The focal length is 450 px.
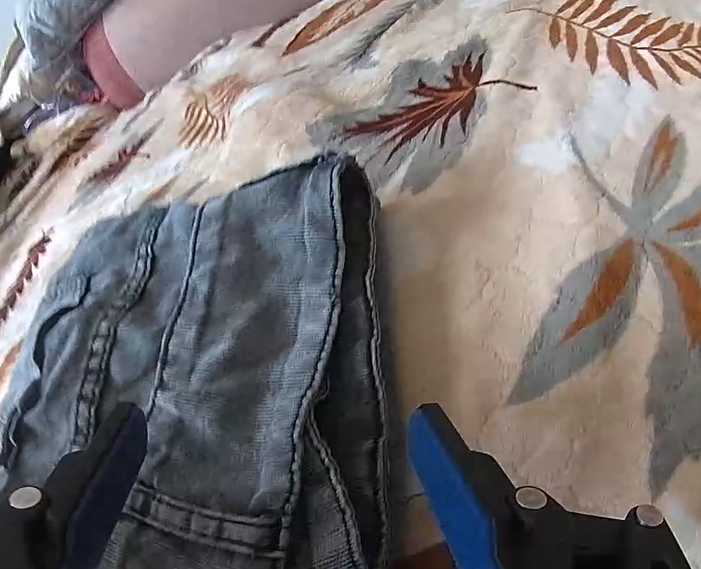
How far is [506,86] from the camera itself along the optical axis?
24.3cm

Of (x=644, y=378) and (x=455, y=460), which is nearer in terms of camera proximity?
(x=455, y=460)

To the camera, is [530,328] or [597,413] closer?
[597,413]

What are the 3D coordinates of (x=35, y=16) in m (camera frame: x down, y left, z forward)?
(-0.482, 0.523, 0.524)

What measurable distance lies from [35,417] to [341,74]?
0.323 meters

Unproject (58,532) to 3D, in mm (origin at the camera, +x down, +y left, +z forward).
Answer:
(44, 48, 55)

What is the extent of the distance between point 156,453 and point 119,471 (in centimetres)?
6.3

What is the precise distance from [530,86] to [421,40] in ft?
0.405

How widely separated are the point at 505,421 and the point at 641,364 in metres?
0.053

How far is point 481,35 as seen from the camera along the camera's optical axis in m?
0.288

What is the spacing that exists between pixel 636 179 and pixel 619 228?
3.2 cm

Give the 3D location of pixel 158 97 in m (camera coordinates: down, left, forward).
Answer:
(-0.274, 0.266, 0.557)

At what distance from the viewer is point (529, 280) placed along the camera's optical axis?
0.165 m

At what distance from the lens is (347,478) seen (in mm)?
130

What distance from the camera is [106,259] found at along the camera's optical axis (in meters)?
0.221

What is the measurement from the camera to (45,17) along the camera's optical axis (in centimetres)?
53.1

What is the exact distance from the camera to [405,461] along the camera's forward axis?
5.72 inches

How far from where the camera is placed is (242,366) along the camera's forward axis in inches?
6.12

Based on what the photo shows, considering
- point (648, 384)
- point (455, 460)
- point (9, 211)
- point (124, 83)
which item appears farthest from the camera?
point (124, 83)

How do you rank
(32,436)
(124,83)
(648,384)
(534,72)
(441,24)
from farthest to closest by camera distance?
(124,83) > (441,24) > (534,72) > (32,436) > (648,384)

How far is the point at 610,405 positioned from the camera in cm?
12.5
